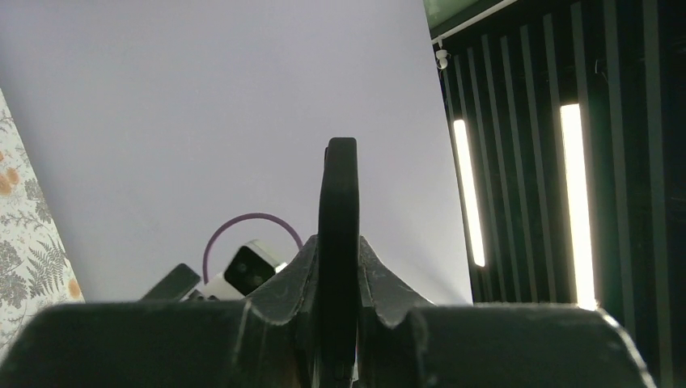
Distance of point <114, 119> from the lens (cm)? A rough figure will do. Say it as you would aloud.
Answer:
seventy-two centimetres
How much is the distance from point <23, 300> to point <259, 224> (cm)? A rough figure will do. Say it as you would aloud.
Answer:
forty-three centimetres
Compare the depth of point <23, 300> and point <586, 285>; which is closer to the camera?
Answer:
point <23, 300>
